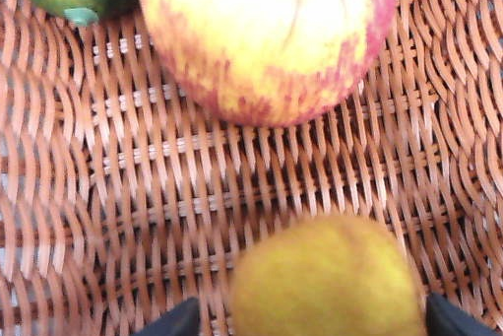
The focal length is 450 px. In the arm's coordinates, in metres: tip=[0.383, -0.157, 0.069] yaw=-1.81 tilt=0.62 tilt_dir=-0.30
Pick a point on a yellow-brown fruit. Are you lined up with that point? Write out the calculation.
Yellow-brown fruit: at (331, 328)
Spot straight below the gripper: (318, 308)
Gap right in the image ≈ 0.002 m
Gap up in the image ≈ -0.006 m
Image right, in the arm's axes = (cos(yaw), sin(yaw)) = (cos(-1.81), sin(-1.81)) = (-0.237, -0.972)
Image up, in the arm's axes = (-sin(yaw), cos(yaw)) = (0.972, -0.237)
Move = gap right · image right + gap up · image up = 0.002 · (-0.237, -0.972) + (-0.006) · (0.972, -0.237) = (-0.006, -0.001) m
New position = tip + move = (0.383, -0.157) + (-0.006, -0.001) = (0.377, -0.158) m
Distance to move = √((-0.006)² + (-0.001)²) = 0.006 m
Lined up (within 0.02 m)? 0.006 < 0.02, so yes
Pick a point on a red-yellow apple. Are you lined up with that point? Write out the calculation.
Red-yellow apple: at (268, 33)
Spot straight below the gripper: (318, 308)
Gap right in the image ≈ -0.013 m
Gap up in the image ≈ 0.061 m
Image right, in the arm's axes = (cos(yaw), sin(yaw)) = (cos(-1.81), sin(-1.81)) = (-0.237, -0.972)
Image up, in the arm's axes = (-sin(yaw), cos(yaw)) = (0.972, -0.237)
Move = gap right · image right + gap up · image up = -0.013 · (-0.237, -0.972) + 0.061 · (0.972, -0.237) = (0.062, -0.002) m
New position = tip + move = (0.383, -0.157) + (0.062, -0.002) = (0.445, -0.159) m
Distance to move = √(0.062² + (-0.002)²) = 0.062 m
Lined up (within 0.02 m)? 0.062 ≥ 0.02, so no
